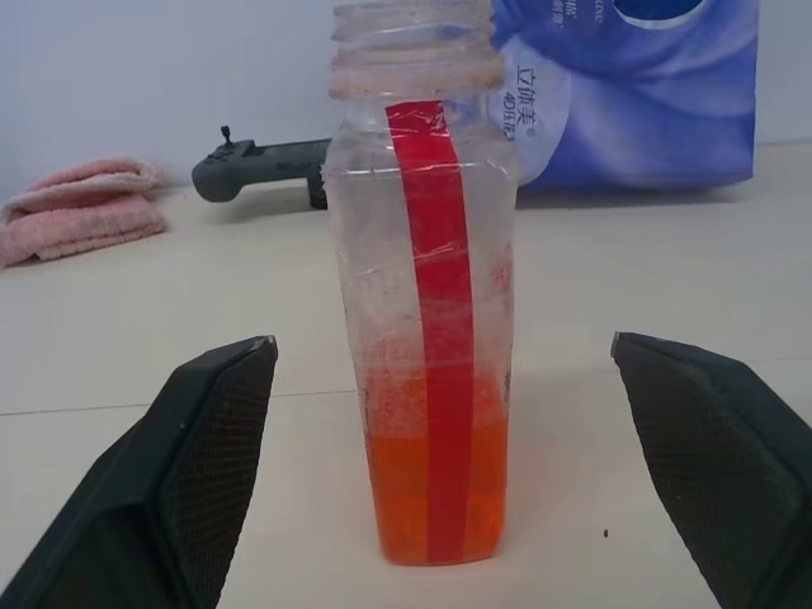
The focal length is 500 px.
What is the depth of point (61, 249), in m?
0.409
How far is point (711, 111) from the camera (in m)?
0.391
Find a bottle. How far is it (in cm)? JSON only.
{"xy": [421, 174], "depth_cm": 10.0}
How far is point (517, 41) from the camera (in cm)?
39.5
